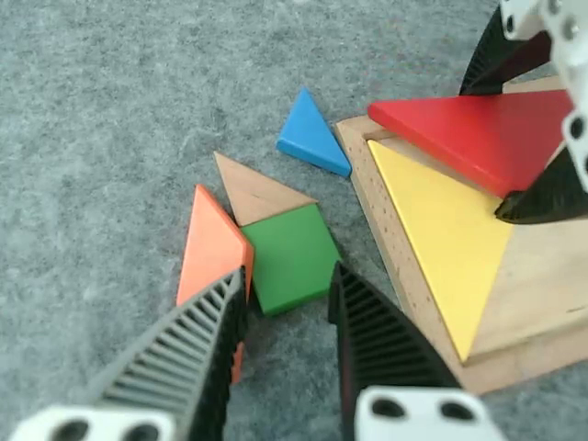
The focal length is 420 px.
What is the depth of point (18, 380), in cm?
14.4
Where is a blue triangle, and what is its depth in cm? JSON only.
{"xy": [312, 138], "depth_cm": 17.5}
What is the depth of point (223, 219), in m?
0.15
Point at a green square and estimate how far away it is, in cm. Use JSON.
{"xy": [289, 258], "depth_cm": 15.3}
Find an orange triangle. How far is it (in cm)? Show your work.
Location: (212, 243)
Edges: (186, 244), (252, 255)
Span in pixels = √((252 - 186)² + (255 - 244)²) = 67 px
Actual span ≈ 2.6 cm
Depth = focal length × actual span / span in pixels = 420 × 2.6 / 67 = 16.3 cm
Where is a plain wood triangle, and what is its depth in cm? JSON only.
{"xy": [258, 188], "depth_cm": 16.6}
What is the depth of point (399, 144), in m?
0.18
